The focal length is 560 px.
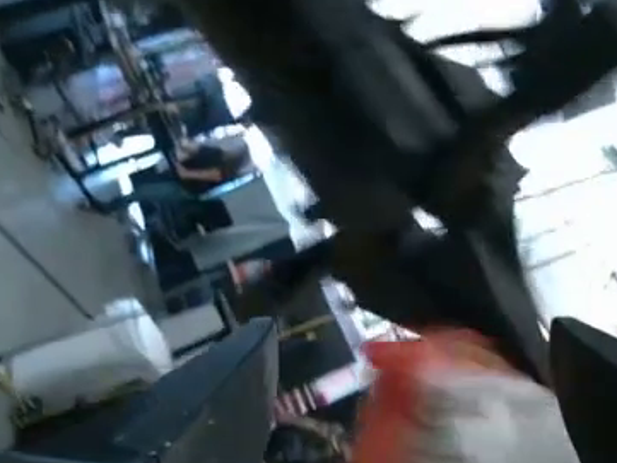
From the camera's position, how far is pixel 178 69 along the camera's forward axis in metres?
4.71

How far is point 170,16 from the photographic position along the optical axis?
214 millimetres

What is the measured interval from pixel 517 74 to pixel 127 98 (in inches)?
192.01

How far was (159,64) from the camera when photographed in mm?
4666

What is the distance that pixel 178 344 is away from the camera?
3.49 meters

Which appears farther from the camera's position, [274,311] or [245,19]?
[274,311]

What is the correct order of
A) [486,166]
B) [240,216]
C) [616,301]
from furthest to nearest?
[240,216] → [616,301] → [486,166]

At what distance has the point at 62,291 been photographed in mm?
3710

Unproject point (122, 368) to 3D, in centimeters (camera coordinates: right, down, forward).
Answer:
(-85.5, 63.6, 264.3)

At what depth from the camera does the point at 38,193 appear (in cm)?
390.6

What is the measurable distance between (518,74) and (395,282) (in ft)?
0.27

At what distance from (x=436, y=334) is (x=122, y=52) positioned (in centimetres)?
480.4

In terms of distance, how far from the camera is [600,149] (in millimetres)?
2363

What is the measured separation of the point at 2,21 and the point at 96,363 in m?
2.86

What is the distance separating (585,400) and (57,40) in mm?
4948

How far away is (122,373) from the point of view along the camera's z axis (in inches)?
104.10

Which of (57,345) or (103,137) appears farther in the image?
(103,137)

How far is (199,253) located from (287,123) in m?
5.42

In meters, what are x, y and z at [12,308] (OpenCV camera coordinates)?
(-1.519, 0.401, 3.011)

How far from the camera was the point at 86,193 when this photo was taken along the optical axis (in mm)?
4942

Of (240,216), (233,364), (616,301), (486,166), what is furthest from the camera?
(240,216)

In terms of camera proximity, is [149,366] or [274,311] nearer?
[274,311]

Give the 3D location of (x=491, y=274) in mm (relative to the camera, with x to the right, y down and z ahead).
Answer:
(60, 14, 175)
